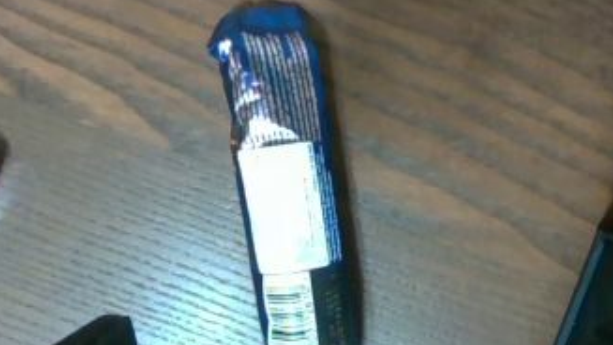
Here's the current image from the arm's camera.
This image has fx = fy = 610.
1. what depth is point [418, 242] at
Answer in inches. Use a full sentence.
Relative to the camera, point [418, 242] sits at a depth of 8.7 in.
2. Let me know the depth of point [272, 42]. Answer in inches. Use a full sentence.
Measured from the camera, point [272, 42] is 7.9 in away.
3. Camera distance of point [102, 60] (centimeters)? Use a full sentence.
Point [102, 60] lies at roughly 22.5 cm from the camera.
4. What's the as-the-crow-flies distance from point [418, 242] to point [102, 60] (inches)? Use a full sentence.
distance from point [418, 242] to point [102, 60] is roughly 5.2 in
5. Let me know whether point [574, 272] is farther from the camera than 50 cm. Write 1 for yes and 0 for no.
0
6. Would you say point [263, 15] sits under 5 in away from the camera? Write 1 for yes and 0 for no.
0
